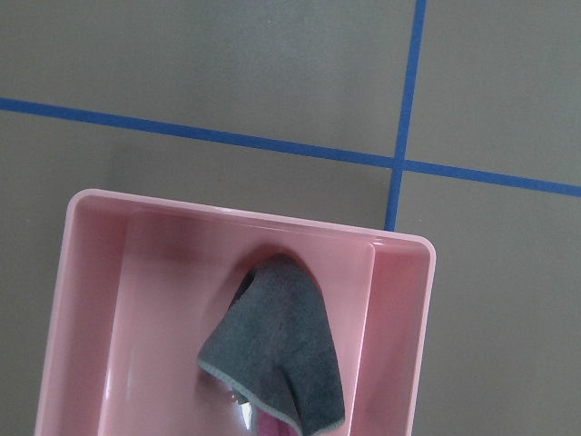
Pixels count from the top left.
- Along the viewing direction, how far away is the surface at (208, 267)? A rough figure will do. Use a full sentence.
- The surface at (208, 267) lies at roughly 15in from the camera.
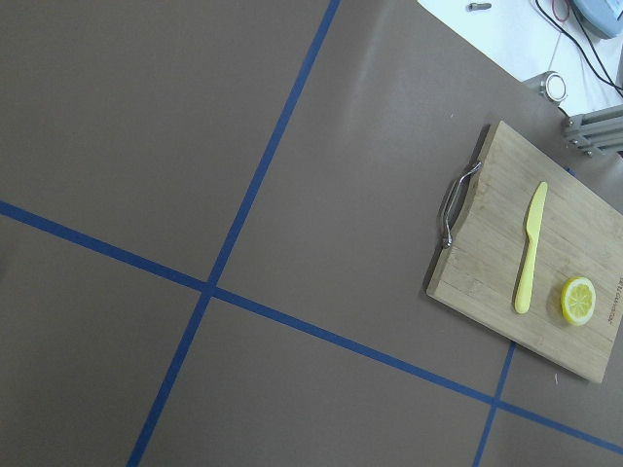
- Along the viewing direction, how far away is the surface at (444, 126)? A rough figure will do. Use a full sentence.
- The surface at (444, 126) lies at roughly 22in from the camera.
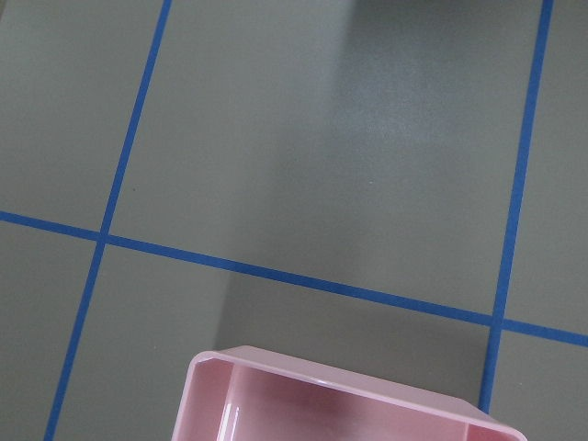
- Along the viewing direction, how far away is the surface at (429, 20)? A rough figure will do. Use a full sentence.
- The surface at (429, 20) lies at roughly 17in from the camera.
